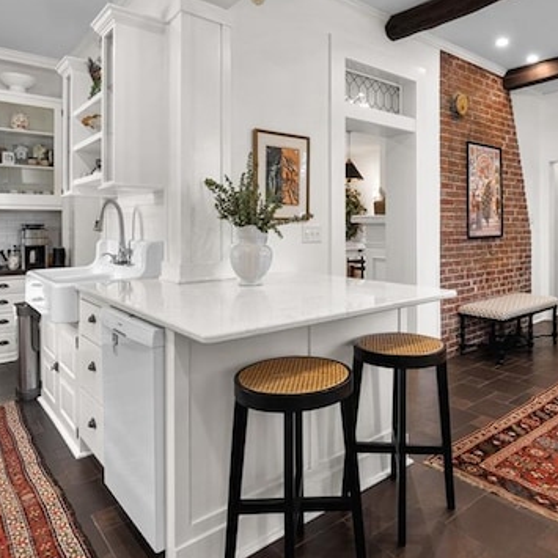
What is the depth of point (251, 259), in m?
2.39
